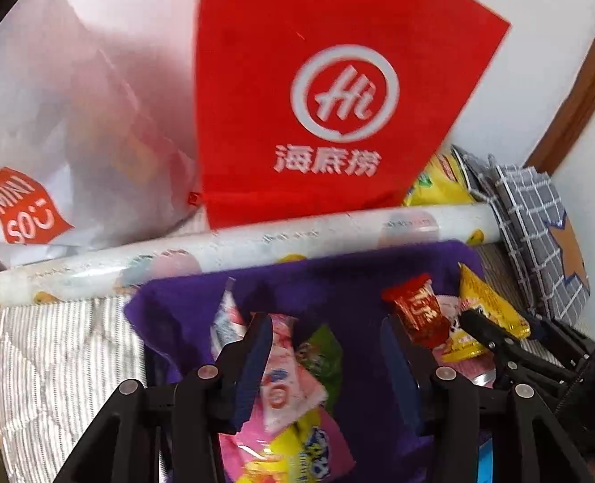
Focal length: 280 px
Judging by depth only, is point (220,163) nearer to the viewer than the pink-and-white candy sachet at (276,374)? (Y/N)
N.
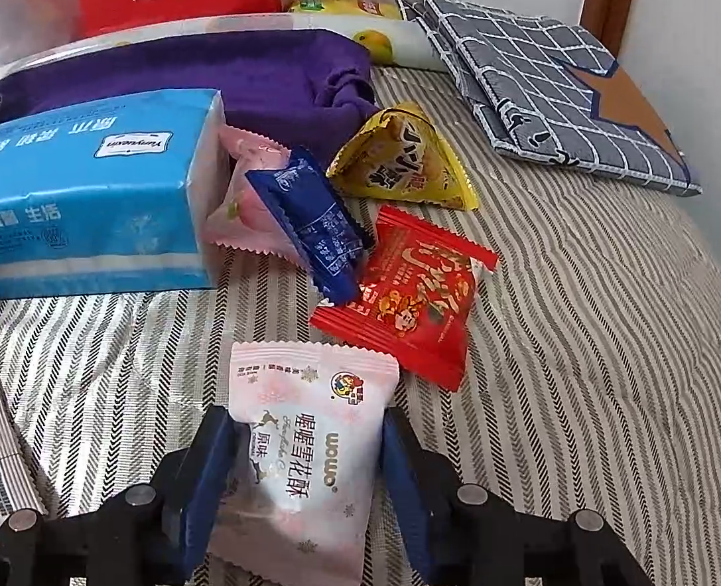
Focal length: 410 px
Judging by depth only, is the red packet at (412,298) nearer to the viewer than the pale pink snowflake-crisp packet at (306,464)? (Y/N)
N.
